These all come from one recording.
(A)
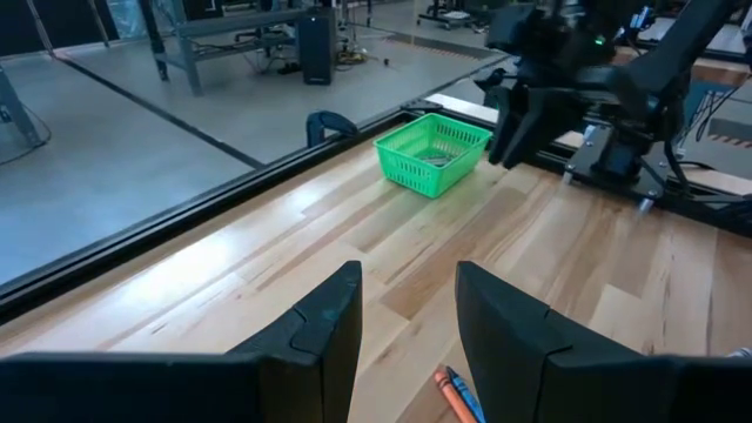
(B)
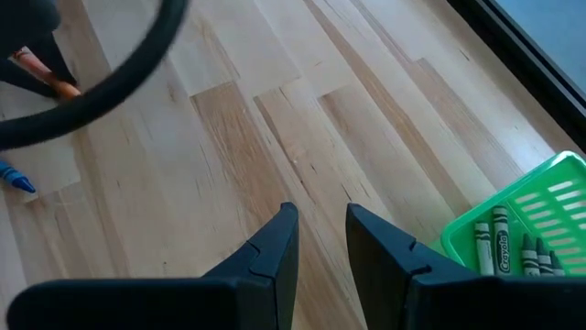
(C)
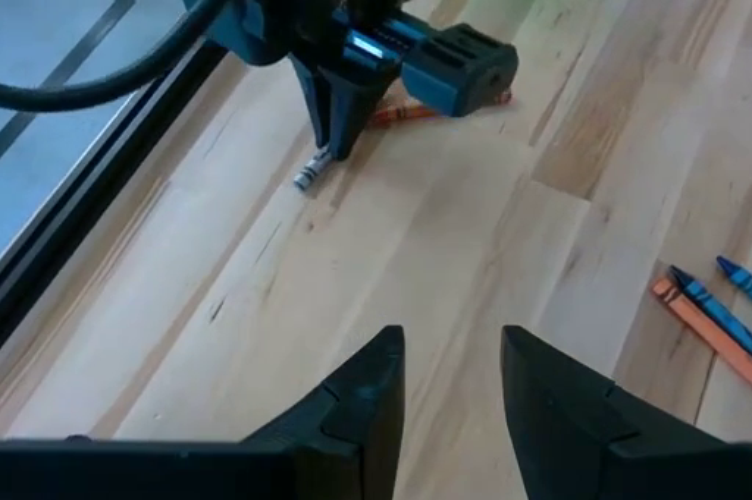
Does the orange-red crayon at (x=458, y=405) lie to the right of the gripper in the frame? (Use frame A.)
Yes.

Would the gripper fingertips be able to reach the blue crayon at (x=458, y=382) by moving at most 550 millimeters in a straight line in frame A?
Yes.

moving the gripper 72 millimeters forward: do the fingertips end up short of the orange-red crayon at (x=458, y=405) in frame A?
Yes.

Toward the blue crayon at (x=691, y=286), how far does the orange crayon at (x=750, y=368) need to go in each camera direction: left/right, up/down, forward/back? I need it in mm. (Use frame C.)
left: 20, up: 40, forward: 16

